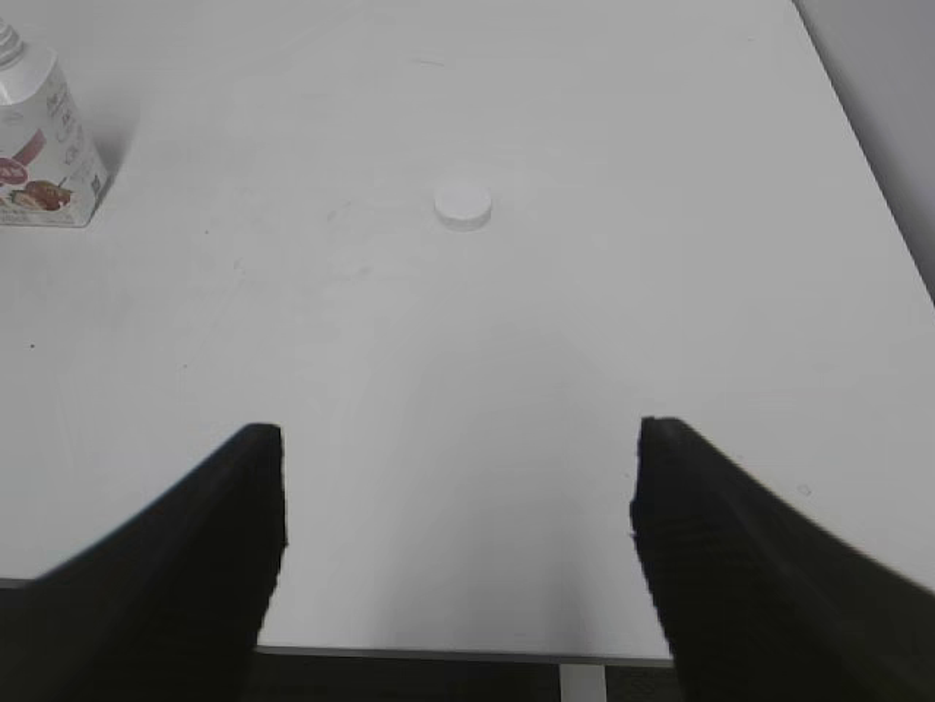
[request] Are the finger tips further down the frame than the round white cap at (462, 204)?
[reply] yes
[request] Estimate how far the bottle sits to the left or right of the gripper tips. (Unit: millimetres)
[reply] 235 mm left
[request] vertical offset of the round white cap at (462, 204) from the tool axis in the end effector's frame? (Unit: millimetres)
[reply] 53 mm down
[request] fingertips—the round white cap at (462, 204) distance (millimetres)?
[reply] 377 mm
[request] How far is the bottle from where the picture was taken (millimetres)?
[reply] 424 mm
